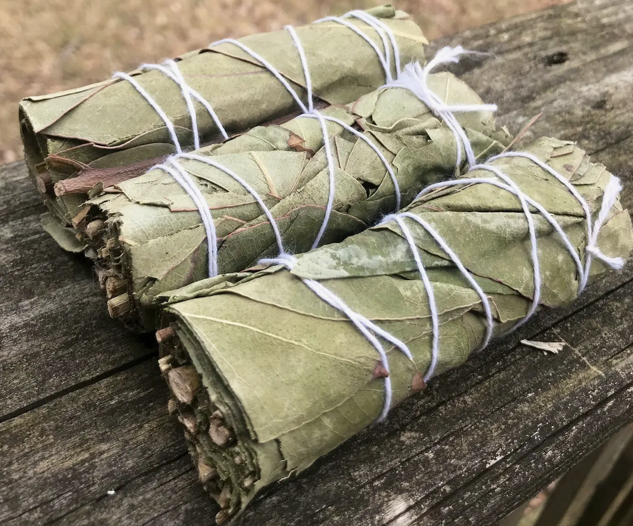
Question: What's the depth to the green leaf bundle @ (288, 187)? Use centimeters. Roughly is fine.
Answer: 18

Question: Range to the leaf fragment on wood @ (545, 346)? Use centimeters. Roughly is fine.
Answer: 19

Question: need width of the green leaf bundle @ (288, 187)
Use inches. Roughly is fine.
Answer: 1

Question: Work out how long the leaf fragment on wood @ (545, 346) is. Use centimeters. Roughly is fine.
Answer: 1

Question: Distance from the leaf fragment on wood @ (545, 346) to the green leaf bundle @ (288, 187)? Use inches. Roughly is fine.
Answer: 3

